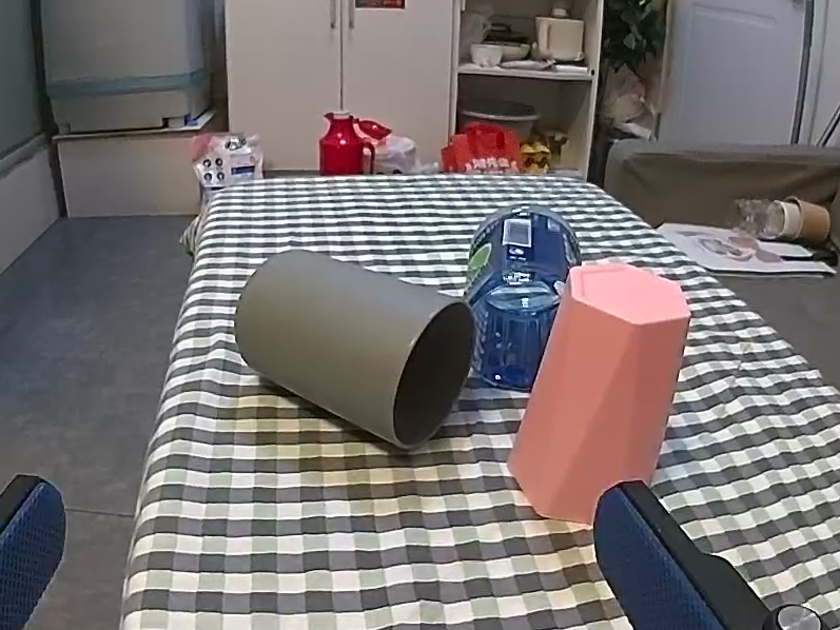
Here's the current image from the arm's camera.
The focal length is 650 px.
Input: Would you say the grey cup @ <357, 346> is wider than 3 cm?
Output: Yes
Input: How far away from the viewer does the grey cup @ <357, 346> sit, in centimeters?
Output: Somewhere near 27.1 cm.
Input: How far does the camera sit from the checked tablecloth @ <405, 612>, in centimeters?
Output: I'd estimate 21.2 cm.
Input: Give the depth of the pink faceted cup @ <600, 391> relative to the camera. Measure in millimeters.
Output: Depth: 222 mm.
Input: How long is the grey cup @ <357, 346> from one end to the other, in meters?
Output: About 0.118 m.
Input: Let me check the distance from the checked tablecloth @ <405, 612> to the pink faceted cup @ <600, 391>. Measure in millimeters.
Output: Around 107 mm, point to point.
